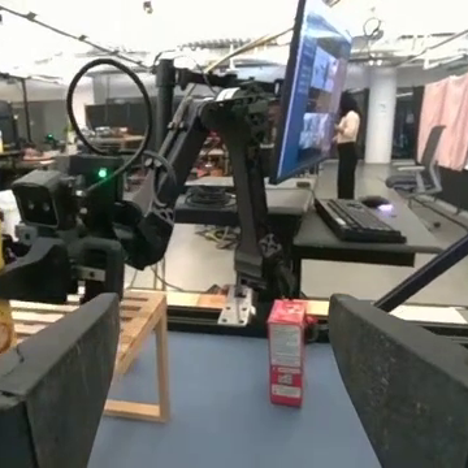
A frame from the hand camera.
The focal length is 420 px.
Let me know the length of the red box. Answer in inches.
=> 5.3 inches
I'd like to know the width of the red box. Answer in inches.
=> 1.6 inches
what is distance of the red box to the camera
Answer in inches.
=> 20.5 inches
